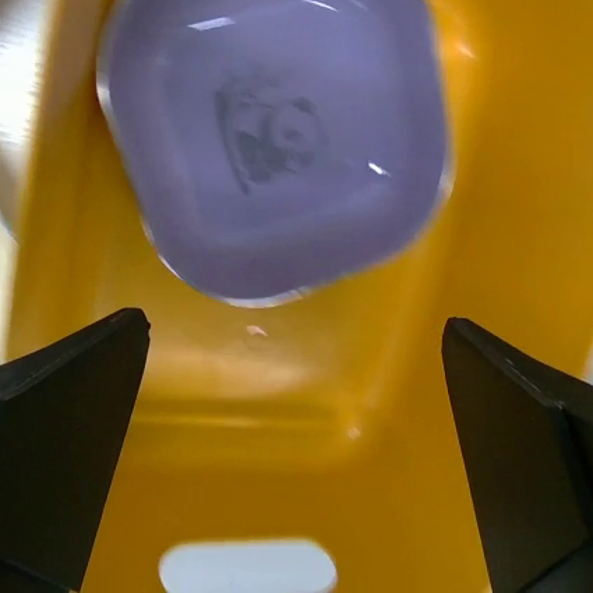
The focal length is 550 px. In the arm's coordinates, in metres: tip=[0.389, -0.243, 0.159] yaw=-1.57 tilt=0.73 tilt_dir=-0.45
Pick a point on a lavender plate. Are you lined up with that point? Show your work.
Lavender plate: at (274, 119)
Going straight down, the gripper lands at: (213, 245)
Gap right in the picture ≈ 0.032 m
Gap up in the picture ≈ 0.057 m
Picture right, in the arm's axes = (cos(yaw), sin(yaw)) = (cos(-1.57), sin(-1.57)) = (0.001, -1.000)
Picture up, in the arm's axes = (-sin(yaw), cos(yaw)) = (1.000, 0.001)
Move = gap right × picture right + gap up × picture up = 0.032 × (0.001, -1.000) + 0.057 × (1.000, 0.001) = (0.057, -0.032) m
New position = tip + move = (0.389, -0.243) + (0.057, -0.032) = (0.446, -0.275) m
Length of the move = √(0.057² + (-0.032)²) = 0.065 m
Lined up (within 0.02 m)? 0.065 ≥ 0.02, so no
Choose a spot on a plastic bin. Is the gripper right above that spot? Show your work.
Plastic bin: at (537, 203)
Going straight down, the gripper lands at: (213, 245)
Gap right in the picture ≈ 0.137 m
Gap up in the picture ≈ 0.021 m
Picture right, in the arm's axes = (cos(yaw), sin(yaw)) = (cos(-1.57), sin(-1.57)) = (0.001, -1.000)
Picture up, in the arm's axes = (-sin(yaw), cos(yaw)) = (1.000, 0.001)
Move = gap right × picture right + gap up × picture up = 0.137 × (0.001, -1.000) + 0.021 × (1.000, 0.001) = (0.021, -0.137) m
New position = tip + move = (0.389, -0.243) + (0.021, -0.137) = (0.410, -0.380) m
Length of the move = √(0.021² + (-0.137)²) = 0.139 m
Lined up (within 0.02 m)? 0.139 ≥ 0.02, so no
